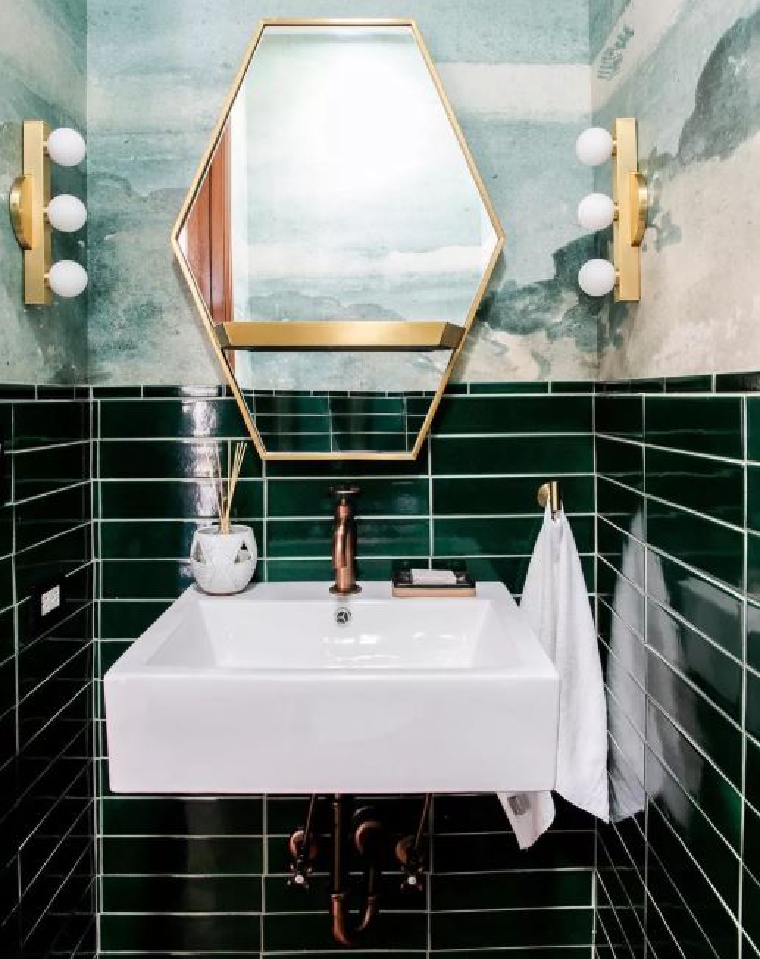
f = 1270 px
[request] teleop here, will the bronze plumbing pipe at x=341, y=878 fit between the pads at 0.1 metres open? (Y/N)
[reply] Y.
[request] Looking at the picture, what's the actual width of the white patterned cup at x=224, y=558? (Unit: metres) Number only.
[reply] 0.12
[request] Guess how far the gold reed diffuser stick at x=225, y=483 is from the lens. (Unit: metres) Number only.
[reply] 2.24
